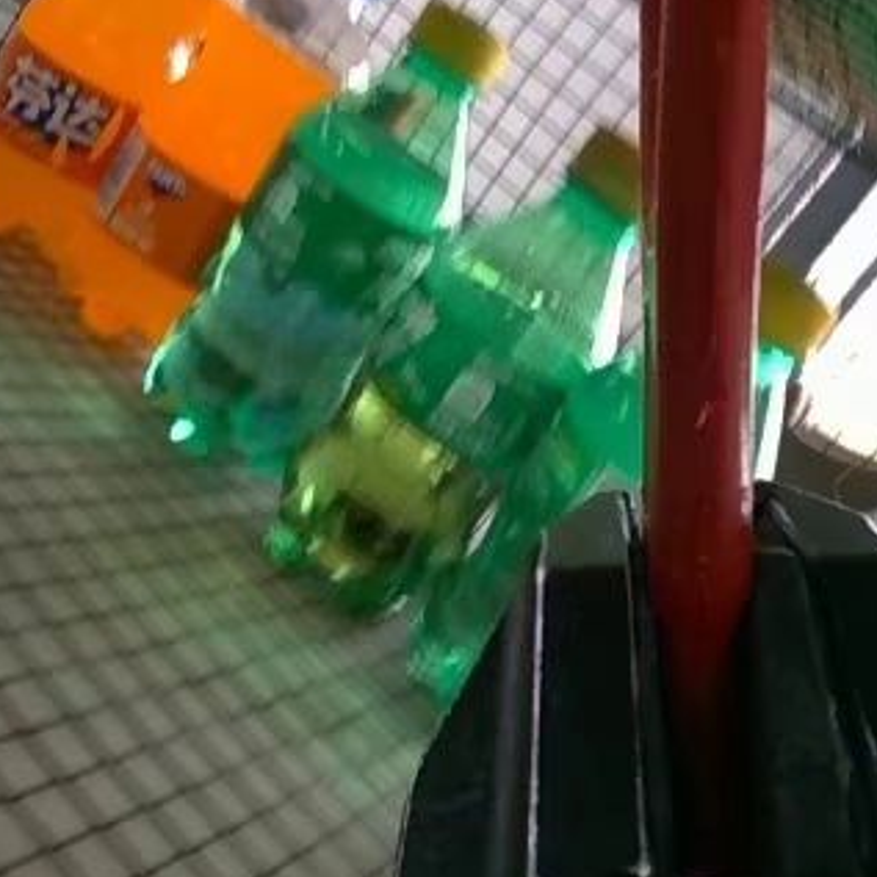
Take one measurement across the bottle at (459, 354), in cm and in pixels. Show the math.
Actual size ≈ 5.2 cm
Edges: (400, 312), (550, 421)
Size in the image = sqrt((550 - 400)^2 + (421 - 312)^2) = 185 px
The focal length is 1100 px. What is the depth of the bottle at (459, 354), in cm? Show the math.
Depth = focal length * actual size / size in the image = 1100 * 5.2 / 185 = 30.9 cm
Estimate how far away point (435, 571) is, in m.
0.320
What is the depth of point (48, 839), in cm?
20.2
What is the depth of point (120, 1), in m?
0.364
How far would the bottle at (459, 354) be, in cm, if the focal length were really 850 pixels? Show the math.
Depth = focal length * actual size / size in the image = 850 * 5.2 / 185 = 23.9 cm
